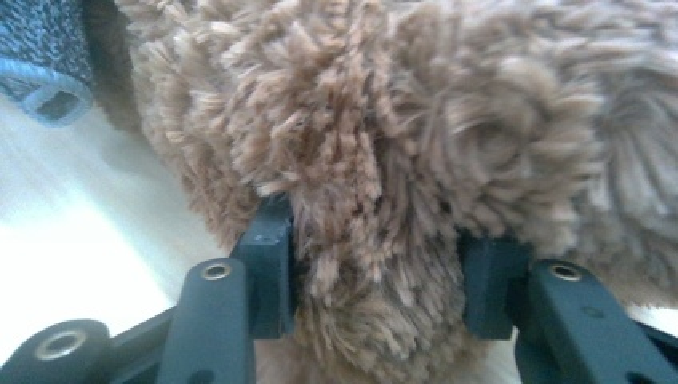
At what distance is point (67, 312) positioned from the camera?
0.395 feet

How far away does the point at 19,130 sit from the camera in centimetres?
18.4

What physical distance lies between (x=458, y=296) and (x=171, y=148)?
91mm

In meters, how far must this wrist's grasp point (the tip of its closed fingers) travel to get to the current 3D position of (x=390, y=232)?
0.035

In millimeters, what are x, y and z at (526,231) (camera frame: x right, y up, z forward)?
(39, -8, 71)

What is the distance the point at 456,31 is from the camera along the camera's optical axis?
0.223 ft

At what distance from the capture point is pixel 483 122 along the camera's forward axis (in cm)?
6.8

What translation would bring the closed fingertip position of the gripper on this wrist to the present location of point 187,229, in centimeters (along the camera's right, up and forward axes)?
(-7.4, -1.0, 3.8)

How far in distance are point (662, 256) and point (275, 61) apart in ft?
0.295

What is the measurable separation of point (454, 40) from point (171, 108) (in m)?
0.076

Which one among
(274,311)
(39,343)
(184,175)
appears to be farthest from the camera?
(184,175)

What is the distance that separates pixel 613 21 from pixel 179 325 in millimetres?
91

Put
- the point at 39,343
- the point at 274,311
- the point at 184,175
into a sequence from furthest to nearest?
1. the point at 184,175
2. the point at 274,311
3. the point at 39,343

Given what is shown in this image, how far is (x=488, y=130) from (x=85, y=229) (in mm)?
158

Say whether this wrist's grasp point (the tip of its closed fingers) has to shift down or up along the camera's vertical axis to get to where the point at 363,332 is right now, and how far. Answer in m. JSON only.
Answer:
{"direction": "down", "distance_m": 0.026}

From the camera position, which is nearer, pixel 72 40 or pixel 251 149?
pixel 251 149

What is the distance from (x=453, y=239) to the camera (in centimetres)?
7.8

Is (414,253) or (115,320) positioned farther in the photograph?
(115,320)

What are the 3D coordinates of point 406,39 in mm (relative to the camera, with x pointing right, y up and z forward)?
(14, 31, 72)

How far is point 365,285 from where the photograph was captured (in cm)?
7.9

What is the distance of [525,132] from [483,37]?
0.065ft

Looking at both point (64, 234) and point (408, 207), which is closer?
point (408, 207)

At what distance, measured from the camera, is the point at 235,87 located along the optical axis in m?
0.085

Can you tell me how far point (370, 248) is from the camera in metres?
0.077

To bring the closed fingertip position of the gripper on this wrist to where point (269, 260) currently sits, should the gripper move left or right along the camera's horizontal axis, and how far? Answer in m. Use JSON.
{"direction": "left", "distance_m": 0.023}

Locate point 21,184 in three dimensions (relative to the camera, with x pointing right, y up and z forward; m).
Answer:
(-0.145, 0.003, 0.158)

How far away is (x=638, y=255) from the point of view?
70mm
